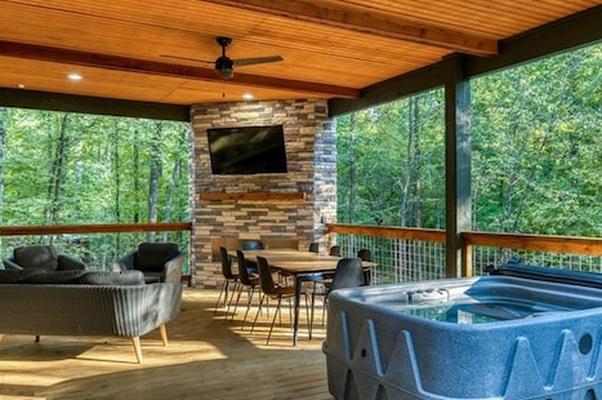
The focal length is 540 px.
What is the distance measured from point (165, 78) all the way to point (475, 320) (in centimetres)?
519

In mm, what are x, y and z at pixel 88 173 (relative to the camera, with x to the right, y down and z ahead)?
(-5474, -689, 14169)

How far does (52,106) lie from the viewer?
839 cm

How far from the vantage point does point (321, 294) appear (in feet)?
26.3

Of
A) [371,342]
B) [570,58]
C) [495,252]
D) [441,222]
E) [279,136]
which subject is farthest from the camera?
[441,222]

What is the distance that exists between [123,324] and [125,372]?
1.25ft

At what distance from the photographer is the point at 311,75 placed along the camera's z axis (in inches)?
280

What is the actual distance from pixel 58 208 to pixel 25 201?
75 cm

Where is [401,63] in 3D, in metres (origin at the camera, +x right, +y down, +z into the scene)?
(1.22, -1.65, 6.44)

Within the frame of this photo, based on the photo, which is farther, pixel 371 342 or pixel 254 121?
pixel 254 121

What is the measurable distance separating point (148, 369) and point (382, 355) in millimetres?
2222

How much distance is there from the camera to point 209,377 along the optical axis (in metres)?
4.14

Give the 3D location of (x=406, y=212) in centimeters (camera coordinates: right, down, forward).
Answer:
(270, 31, 1362)

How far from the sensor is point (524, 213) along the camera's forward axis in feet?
36.5

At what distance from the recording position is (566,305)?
3524 mm

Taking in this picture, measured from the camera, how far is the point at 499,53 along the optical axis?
5476 millimetres

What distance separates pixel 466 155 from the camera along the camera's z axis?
227 inches

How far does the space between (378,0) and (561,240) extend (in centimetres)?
258

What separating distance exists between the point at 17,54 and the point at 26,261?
2322 mm

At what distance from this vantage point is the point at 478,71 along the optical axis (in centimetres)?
572

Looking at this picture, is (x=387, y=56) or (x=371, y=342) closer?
(x=371, y=342)

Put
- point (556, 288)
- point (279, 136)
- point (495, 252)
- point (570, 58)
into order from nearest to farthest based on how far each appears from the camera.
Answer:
point (556, 288) → point (495, 252) → point (279, 136) → point (570, 58)
